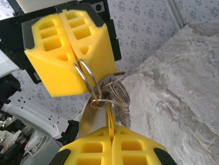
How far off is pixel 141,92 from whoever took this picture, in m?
0.57 m.
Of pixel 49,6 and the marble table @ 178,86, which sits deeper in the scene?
The marble table @ 178,86.
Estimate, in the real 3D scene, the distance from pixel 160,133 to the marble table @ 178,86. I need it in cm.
19 cm.
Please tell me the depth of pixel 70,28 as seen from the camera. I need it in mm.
84 mm.
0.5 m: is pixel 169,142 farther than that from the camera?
No.
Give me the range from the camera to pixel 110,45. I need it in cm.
9 cm.
